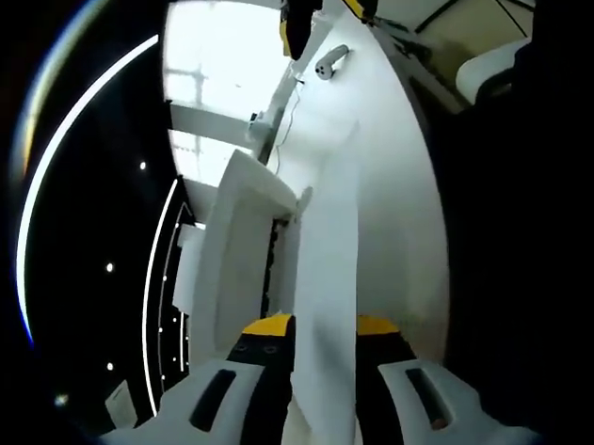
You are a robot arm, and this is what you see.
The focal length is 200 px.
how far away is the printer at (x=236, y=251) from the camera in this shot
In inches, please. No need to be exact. 12 inches
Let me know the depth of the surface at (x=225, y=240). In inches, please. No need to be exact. 10 inches
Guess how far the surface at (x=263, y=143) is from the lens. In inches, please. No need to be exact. 95 inches
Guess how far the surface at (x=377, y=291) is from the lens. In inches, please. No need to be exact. 5 inches
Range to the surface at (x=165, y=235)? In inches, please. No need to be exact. 168 inches
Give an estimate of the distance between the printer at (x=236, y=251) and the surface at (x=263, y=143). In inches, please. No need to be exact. 94 inches
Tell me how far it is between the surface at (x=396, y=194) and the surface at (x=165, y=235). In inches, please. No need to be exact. 213 inches
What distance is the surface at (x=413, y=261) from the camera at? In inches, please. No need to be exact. 4 inches
